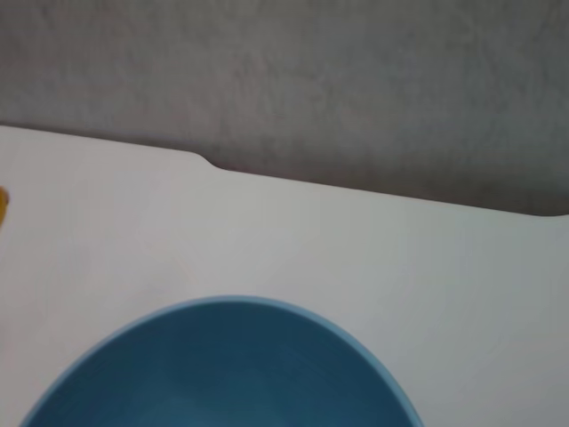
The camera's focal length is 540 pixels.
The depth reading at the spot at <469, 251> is 44 centimeters.
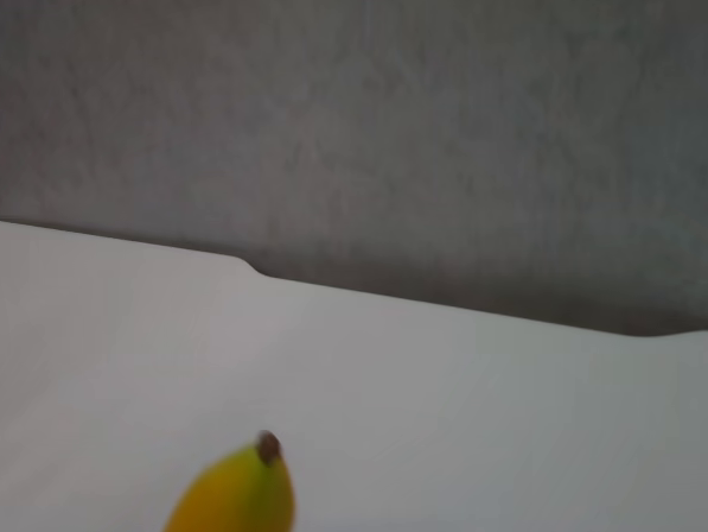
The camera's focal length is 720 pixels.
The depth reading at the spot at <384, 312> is 58 centimeters.
